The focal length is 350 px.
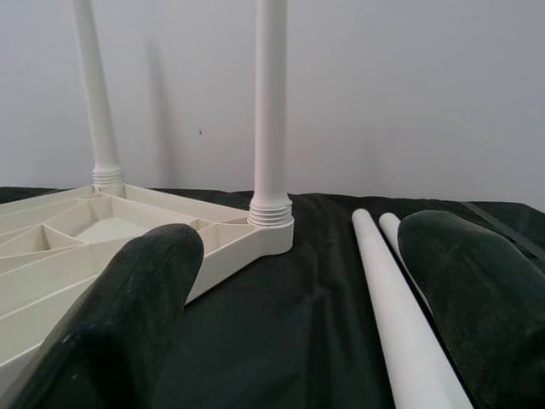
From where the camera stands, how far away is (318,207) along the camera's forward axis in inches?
20.20

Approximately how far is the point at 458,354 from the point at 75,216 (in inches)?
18.44

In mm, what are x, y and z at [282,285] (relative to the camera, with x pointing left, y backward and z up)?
(-9, -301, -76)

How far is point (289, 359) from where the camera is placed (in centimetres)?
21.4

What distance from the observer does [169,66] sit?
593 mm

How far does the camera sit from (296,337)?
0.23 m

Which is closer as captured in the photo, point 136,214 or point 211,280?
point 211,280

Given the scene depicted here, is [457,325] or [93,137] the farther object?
[93,137]

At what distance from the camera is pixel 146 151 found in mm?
644

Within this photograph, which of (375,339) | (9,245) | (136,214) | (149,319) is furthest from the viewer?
(136,214)

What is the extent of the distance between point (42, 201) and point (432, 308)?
0.50m

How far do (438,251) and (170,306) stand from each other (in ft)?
0.21

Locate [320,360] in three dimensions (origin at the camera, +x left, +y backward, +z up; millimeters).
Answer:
(-30, -211, -100)

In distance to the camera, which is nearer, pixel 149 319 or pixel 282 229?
pixel 149 319

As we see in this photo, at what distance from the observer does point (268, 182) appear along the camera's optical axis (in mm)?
353

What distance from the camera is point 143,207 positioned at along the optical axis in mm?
457

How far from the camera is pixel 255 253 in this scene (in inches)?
13.68

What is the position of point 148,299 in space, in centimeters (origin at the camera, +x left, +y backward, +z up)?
(2.4, -6.7, -2.0)

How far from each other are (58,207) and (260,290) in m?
0.33

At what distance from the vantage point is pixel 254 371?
20.2 cm

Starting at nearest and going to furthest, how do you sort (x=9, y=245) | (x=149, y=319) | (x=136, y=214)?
(x=149, y=319)
(x=9, y=245)
(x=136, y=214)

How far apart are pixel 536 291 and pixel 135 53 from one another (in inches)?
26.07

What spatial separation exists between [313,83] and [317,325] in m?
0.43
